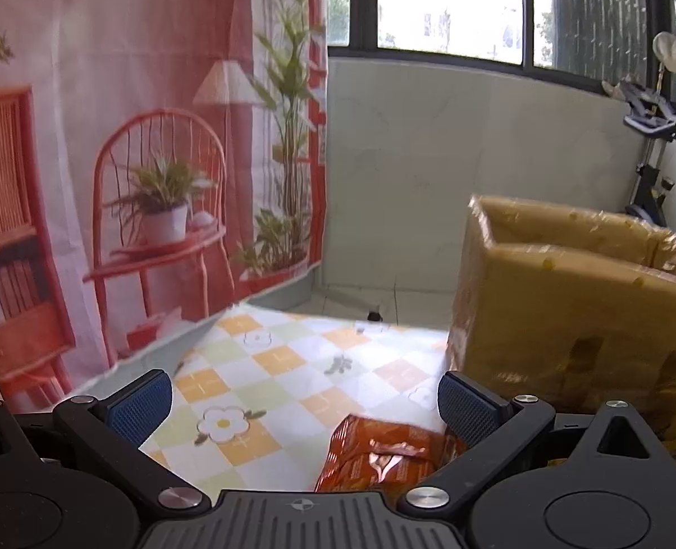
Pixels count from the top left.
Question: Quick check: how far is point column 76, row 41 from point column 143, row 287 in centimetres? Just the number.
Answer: 61.1

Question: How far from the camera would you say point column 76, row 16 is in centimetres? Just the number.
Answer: 60.2

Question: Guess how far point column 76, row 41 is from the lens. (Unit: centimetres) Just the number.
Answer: 62.5

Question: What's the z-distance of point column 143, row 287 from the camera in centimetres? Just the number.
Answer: 96.4

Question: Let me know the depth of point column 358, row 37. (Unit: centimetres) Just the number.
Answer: 160.4

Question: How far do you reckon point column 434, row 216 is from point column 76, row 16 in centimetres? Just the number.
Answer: 150.1

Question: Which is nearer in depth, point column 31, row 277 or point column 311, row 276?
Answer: point column 31, row 277

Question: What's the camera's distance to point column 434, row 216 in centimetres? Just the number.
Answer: 174.6

